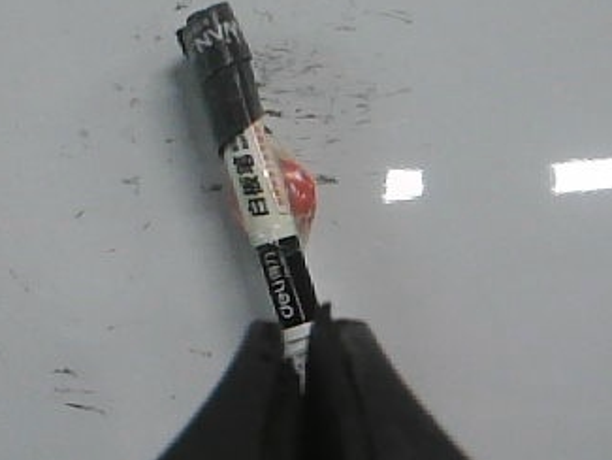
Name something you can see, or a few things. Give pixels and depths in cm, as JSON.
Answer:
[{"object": "black marker", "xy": [249, 170], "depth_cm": 25.6}]

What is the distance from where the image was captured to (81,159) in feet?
1.072

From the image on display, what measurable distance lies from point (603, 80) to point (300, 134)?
110mm

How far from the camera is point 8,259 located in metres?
0.327

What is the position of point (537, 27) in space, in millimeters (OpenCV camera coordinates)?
(83, -72, 326)

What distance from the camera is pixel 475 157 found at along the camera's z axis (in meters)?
0.327

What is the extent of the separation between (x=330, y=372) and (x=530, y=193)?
0.234m

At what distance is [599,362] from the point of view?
33.3cm

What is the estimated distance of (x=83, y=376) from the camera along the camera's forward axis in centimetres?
32.6

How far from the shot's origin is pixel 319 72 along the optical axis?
0.326 meters

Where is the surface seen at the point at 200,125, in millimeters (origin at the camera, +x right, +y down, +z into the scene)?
(-37, -37, 326)

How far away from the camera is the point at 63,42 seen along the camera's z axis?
32.7 centimetres

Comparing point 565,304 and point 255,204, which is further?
point 565,304

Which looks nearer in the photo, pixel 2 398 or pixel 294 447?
pixel 294 447

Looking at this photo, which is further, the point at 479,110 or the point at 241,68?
the point at 479,110

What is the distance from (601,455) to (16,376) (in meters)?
0.208

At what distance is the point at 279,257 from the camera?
262 millimetres

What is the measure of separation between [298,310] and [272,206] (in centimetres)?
3.1
